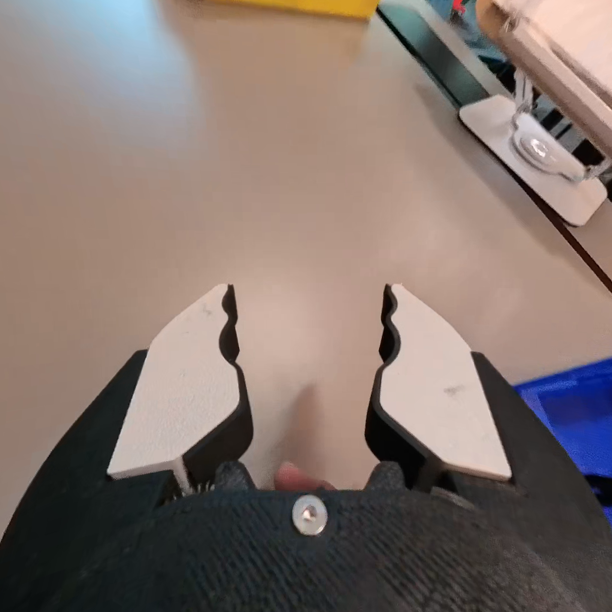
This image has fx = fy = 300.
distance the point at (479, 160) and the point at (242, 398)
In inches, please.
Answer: It comes to 17.5 in.
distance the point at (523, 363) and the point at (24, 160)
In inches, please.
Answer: It comes to 16.2 in.
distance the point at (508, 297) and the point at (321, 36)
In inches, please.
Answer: It comes to 16.0 in.
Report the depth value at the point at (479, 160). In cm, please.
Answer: I'd estimate 38.6 cm.
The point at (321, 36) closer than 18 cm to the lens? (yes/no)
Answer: no
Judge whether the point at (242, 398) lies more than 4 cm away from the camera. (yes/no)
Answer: yes
